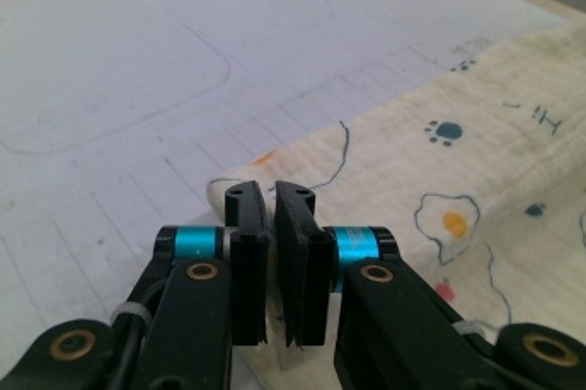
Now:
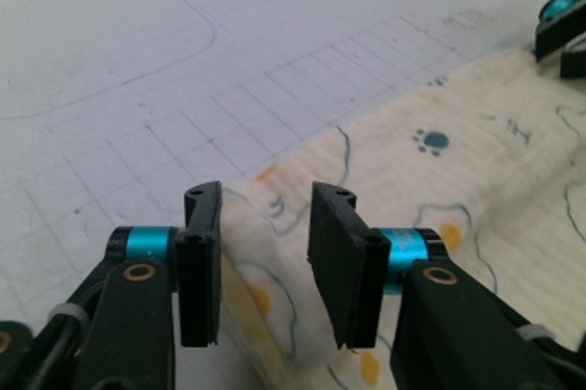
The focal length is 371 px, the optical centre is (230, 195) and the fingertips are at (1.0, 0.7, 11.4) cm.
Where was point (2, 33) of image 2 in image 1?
[33, 73]
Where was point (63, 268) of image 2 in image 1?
[88, 297]
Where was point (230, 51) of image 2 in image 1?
[245, 86]
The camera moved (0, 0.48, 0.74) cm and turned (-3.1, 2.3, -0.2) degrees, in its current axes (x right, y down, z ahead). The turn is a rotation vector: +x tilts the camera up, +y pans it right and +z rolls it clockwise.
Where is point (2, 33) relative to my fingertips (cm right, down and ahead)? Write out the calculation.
Match in image 1: (33, 73)
Lens distortion: small, but the point shifts too little to triangulate reliably
Estimated depth ≈ 19.9 cm
Right of the camera ≈ -12.4 cm
Down from the camera ≈ -8.8 cm
Offset = (right, down, depth) - fingertips = (-12.4, -8.8, 19.9) - (1.0, 0.7, 11.4) = (-13.4, -9.5, 8.5) cm
Between the fingers? no
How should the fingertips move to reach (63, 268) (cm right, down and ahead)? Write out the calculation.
Match in image 1: (88, 297)
Lens distortion: small
Without the rotation = (88, 297) rotated by (3.1, -2.3, 0.2) degrees = (72, 277)
Parallax in x = 72 - 63 = 9 px, too small to triangulate
Estimated depth ≈ 13.1 cm
Right of the camera = (x - centre x) × depth / focal length = (63 - 230) × 13.1 / 371 = -5.9 cm
Down from the camera = (y - centre y) × depth / focal length = (268 - 195) × 13.1 / 371 = 2.6 cm
Offset = (right, down, depth) - fingertips = (-5.9, 2.6, 13.1) - (1.0, 0.7, 11.4) = (-6.9, 1.9, 1.7) cm
Between the fingers? no
